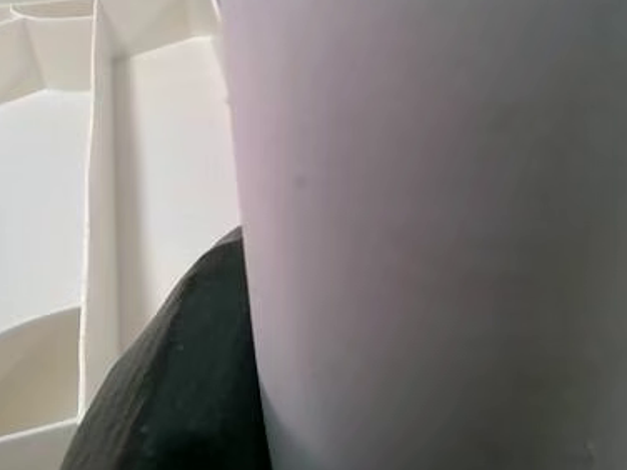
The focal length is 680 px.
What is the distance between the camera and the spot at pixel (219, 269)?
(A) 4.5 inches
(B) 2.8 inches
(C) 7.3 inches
B
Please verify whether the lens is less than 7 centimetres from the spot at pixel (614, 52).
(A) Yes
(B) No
A
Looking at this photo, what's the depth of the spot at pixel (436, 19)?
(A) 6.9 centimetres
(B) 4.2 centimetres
B
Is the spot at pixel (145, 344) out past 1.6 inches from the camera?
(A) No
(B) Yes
B
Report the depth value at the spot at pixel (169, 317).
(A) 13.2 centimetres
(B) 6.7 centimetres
B
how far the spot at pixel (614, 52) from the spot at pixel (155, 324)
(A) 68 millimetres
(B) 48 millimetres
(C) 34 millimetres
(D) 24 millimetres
B
